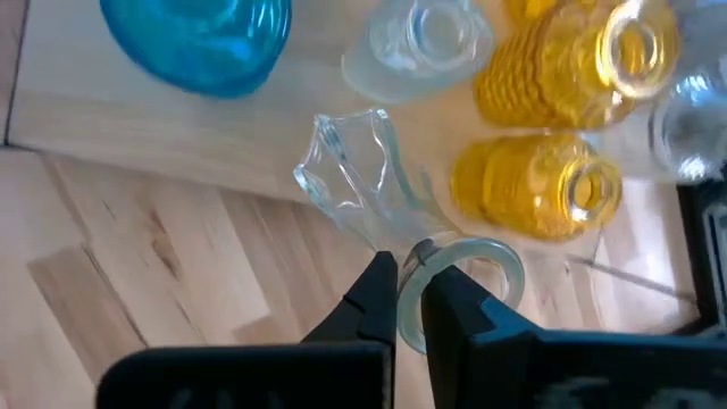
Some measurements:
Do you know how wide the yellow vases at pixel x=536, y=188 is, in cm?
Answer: 5.7 cm
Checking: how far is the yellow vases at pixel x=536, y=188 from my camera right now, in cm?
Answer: 19.2 cm
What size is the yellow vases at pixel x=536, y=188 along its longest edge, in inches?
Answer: 4.0 in
